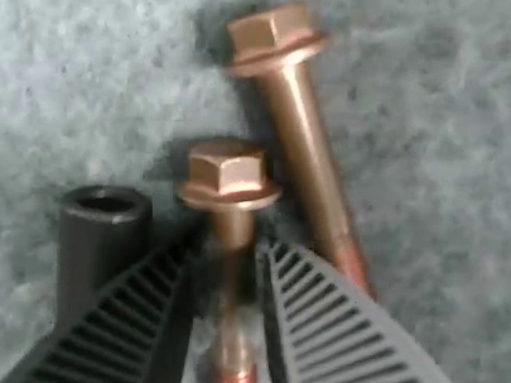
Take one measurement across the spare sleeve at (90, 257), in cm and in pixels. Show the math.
True size ≈ 1.5 cm
Opposite edges: (58, 257), (137, 259)
Size in the image = √((137 - 58)² + (259 - 257)²) = 79 px
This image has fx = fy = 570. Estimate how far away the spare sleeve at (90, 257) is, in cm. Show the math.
Depth = focal length · true size / size in the image = 570 · 1.5 / 79 = 10.8 cm
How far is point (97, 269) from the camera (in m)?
0.110
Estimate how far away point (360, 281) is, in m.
0.117
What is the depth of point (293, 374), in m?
0.086
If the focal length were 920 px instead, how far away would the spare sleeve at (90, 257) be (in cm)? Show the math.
Depth = focal length · true size / size in the image = 920 · 1.5 / 79 = 17.5 cm
